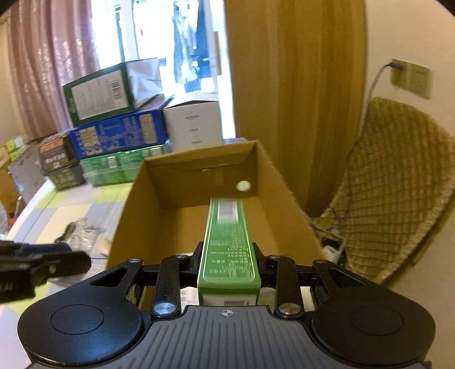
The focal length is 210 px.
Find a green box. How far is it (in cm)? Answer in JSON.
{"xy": [228, 278], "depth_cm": 8.7}
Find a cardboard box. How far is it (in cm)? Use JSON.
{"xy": [193, 119], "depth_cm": 47.0}
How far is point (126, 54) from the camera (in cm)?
123.3
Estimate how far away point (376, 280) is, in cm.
50.2
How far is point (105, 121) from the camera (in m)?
0.437
